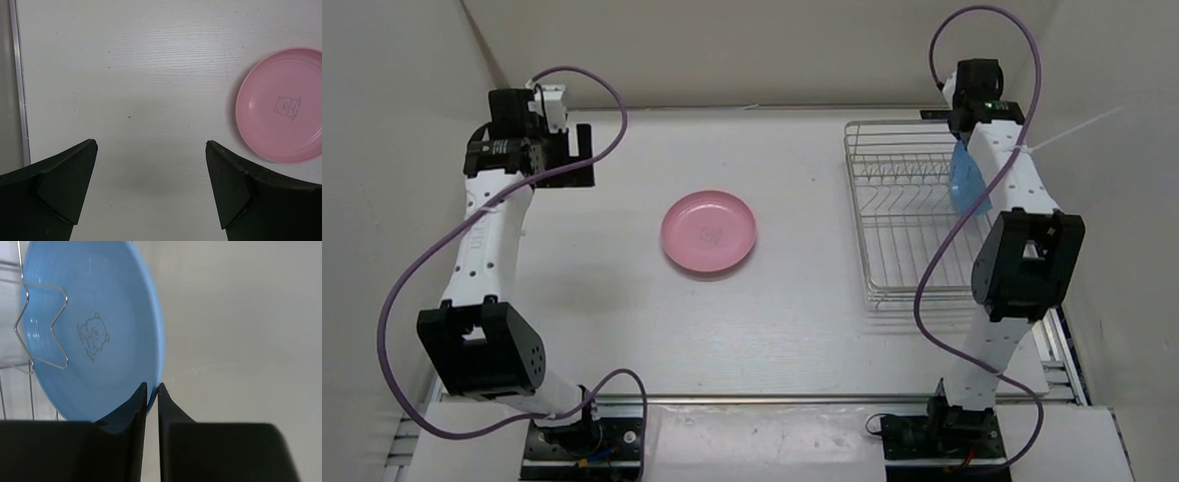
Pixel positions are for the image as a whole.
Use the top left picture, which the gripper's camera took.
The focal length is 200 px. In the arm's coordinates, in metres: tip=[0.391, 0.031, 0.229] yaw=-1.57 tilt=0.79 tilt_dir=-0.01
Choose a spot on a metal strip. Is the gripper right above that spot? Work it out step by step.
Metal strip: pixel (19, 80)
Where the gripper would land: (154, 120)
Offset right in the image ~ -0.248 m
Offset up in the image ~ 0.076 m
Image right, in the arm's axes = (cos(yaw), sin(yaw)) = (cos(-1.57), sin(-1.57)) = (0.001, -1.000)
Image up, in the arm's axes = (-sin(yaw), cos(yaw)) = (1.000, 0.001)
Move = offset right * image right + offset up * image up = -0.248 * (0.001, -1.000) + 0.076 * (1.000, 0.001) = (0.076, 0.248) m
New position = tip + move = (0.391, 0.031) + (0.076, 0.248) = (0.467, 0.279) m
Length of the move = sqrt(0.076**2 + 0.248**2) = 0.259 m
Lined up (within 0.02 m)? 0.259 >= 0.02, so no
